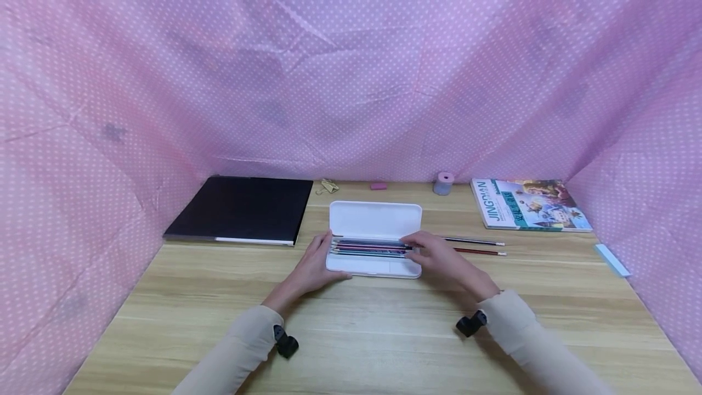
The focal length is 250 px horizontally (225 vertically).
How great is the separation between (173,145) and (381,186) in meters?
0.537

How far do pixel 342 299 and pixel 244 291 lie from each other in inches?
7.97

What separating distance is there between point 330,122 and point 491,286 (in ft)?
1.529

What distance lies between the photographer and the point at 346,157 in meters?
0.618

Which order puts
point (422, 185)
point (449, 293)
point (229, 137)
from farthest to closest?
point (422, 185), point (229, 137), point (449, 293)

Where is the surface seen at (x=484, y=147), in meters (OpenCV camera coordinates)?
(0.309, -0.134, 0.604)

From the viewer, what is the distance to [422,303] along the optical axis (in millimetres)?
489

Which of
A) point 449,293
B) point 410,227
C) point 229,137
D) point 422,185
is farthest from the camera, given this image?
point 422,185

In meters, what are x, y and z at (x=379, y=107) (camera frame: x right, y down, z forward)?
(0.053, -0.209, 0.531)

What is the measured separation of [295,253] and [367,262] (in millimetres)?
162

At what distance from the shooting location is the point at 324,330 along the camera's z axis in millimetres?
459

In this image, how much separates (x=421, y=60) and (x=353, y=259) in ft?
1.474

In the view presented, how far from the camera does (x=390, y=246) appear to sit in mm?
572

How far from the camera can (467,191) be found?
2.276 feet

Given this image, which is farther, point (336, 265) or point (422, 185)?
point (422, 185)

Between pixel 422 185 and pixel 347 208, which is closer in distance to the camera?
pixel 347 208

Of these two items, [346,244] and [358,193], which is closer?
[346,244]

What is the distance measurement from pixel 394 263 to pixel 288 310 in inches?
9.20

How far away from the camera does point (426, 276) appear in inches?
20.46

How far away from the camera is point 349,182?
732 millimetres

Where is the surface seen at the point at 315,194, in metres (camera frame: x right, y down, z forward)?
(-0.106, -0.010, 0.689)

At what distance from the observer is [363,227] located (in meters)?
0.569

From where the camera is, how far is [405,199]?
0.674 metres
